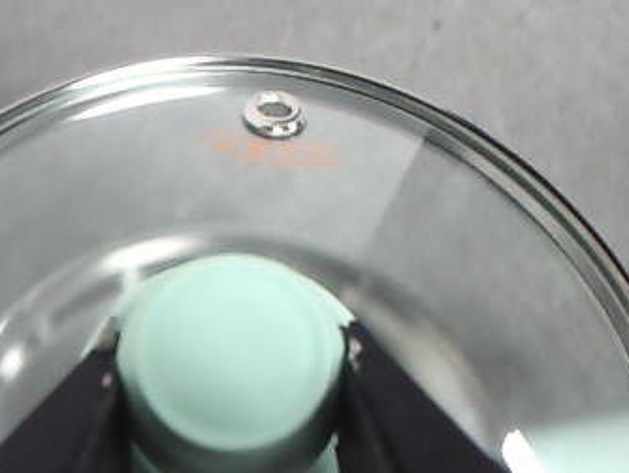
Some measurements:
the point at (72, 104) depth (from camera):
17.3 cm
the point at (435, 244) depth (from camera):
16.6 cm
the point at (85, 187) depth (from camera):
17.3 cm
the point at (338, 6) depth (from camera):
48.8 cm
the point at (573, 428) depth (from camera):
16.2 cm
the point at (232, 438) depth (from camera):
10.4 cm
